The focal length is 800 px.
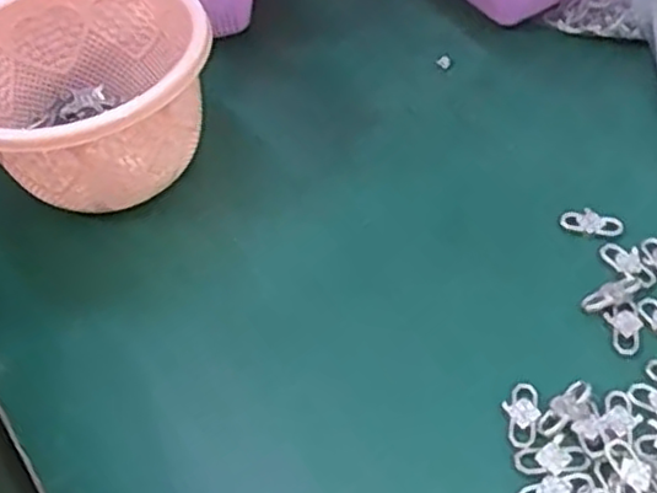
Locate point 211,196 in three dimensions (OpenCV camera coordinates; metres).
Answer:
(-0.069, -0.030, 0.475)

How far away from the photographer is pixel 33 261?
1.514 feet

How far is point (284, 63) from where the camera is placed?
1.796 feet

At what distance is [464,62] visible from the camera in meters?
0.54

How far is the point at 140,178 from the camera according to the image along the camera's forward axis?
0.46 meters

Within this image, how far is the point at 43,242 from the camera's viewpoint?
1.533 feet

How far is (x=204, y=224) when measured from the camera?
461 mm

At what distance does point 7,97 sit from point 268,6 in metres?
0.20

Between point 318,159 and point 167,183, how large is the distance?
0.09 metres

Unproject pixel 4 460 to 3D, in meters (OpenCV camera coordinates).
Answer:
(-0.456, 0.301, 1.130)

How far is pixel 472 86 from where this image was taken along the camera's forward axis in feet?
1.72

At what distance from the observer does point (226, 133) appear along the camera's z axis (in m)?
0.51

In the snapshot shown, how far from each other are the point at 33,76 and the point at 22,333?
166mm

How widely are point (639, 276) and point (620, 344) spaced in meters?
0.04

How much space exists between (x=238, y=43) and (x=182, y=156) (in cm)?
13.1

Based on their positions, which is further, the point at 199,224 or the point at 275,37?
the point at 275,37

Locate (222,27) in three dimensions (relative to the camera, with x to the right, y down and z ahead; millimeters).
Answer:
(-75, -156, 573)

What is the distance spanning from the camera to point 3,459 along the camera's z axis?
1128 millimetres

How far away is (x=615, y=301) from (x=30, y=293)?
0.31 meters
